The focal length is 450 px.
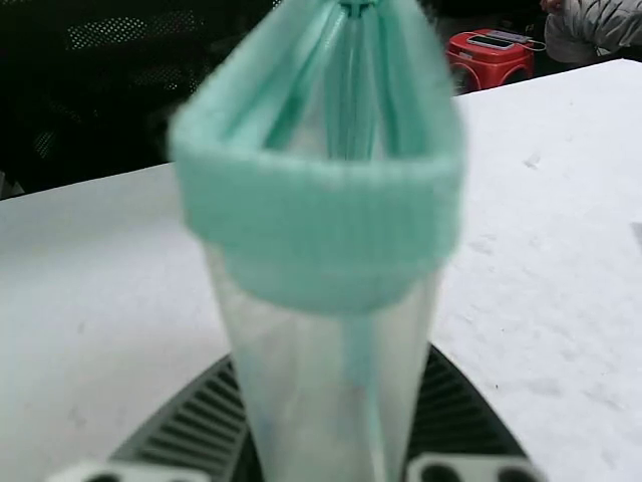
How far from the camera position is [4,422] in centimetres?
26.1

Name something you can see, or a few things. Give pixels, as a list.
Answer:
- pouch (321, 222)

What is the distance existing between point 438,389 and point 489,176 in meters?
0.32

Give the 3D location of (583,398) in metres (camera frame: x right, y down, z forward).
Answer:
(0.137, 0.080, 0.237)

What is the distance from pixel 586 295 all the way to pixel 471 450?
246mm

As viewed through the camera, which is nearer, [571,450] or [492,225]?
[571,450]

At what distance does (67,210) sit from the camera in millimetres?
407

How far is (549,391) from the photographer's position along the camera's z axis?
0.24 m

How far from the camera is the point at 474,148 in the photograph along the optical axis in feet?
1.37

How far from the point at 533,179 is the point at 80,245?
0.38 metres

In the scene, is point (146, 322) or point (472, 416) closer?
point (472, 416)

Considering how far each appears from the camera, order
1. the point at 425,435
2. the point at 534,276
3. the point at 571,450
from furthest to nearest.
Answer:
1. the point at 534,276
2. the point at 571,450
3. the point at 425,435

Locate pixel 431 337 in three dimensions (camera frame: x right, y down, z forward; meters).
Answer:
(0.063, 0.053, 0.259)

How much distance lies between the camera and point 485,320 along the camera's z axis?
11.02 inches

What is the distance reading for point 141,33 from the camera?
46.1 cm

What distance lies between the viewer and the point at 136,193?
0.42m

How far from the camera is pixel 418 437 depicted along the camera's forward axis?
0.09 metres

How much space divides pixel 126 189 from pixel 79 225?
0.06 m
